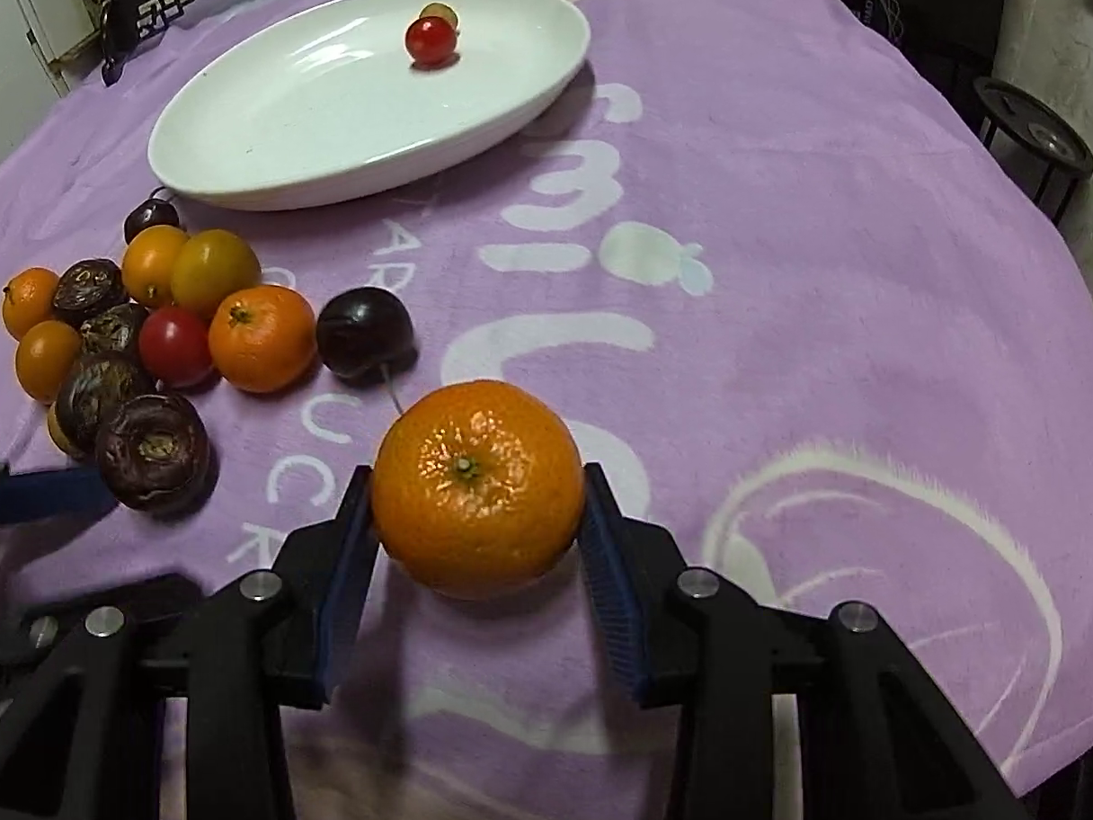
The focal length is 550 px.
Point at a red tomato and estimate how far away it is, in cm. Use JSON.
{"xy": [173, 334], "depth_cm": 17.8}
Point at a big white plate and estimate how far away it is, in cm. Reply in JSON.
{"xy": [317, 111], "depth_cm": 29.9}
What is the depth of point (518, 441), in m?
0.10
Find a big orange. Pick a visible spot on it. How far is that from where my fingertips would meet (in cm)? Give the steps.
Where the fingertips would meet: pixel (487, 492), depth ≈ 12.9 cm
Big orange: pixel (477, 485), depth ≈ 10.0 cm
Forward = object depth − fingertip depth = 10.0 − 12.9 = -2.9 cm
Right of the fingertips ≈ -0.2 cm
Down from the fingertips ≈ -1.0 cm
Distance = √(forward² + right² + down²) = √((-2.9)² + (-0.2)² + (-1.0)²) = 3.1 cm
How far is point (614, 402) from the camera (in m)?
0.16
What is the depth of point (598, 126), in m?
0.25
